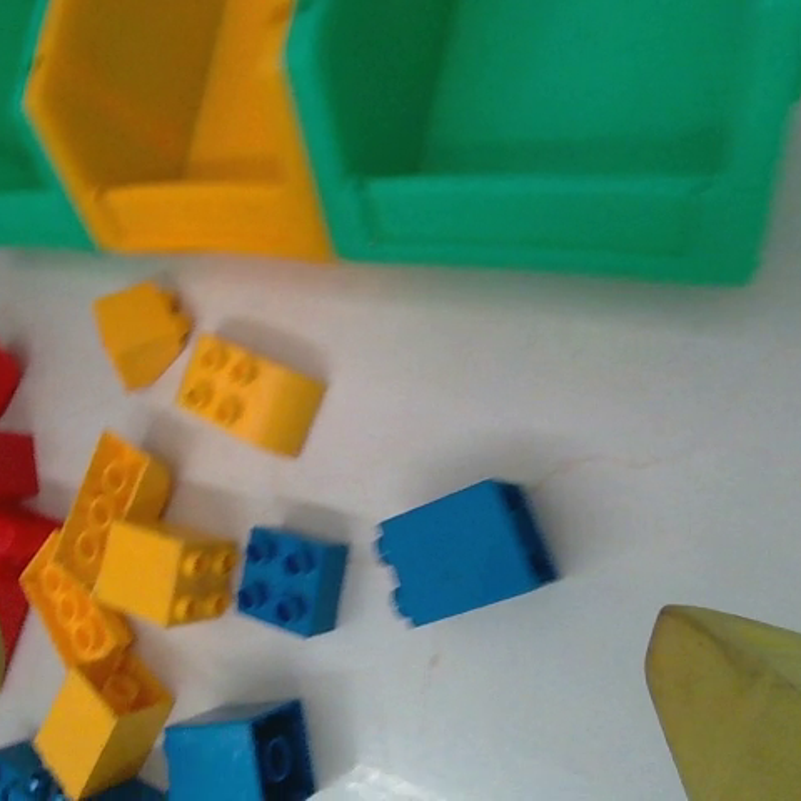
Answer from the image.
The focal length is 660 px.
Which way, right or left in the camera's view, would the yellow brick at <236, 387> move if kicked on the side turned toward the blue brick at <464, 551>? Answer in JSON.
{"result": "left"}
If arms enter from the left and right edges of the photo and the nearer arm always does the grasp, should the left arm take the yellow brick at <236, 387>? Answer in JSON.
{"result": "yes"}
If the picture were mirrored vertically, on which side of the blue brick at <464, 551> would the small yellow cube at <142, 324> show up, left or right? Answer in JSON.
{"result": "left"}
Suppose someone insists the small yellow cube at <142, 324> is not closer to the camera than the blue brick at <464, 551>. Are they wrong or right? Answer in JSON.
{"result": "right"}
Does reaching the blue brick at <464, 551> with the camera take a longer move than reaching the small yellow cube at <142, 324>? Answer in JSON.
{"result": "no"}
